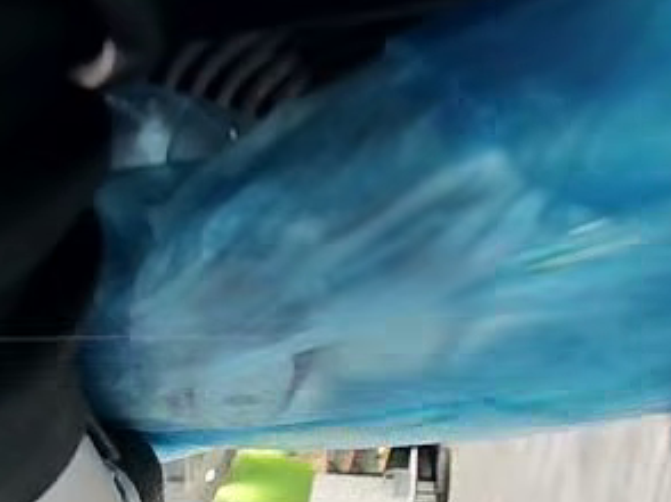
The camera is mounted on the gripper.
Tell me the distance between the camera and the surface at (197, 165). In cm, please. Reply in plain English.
6.6 centimetres, roughly.
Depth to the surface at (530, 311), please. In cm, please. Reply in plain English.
8.0 centimetres from the camera.
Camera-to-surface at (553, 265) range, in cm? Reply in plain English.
That's 7.7 centimetres.
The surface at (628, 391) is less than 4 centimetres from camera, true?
No
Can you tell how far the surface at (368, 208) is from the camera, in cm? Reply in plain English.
Around 7.2 centimetres.
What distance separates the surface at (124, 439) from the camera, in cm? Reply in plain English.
7.9 centimetres, roughly.
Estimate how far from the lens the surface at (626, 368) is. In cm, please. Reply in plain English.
Close to 7.9 centimetres.
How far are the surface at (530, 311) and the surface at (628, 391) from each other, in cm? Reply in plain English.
I'd say 1.3 centimetres.
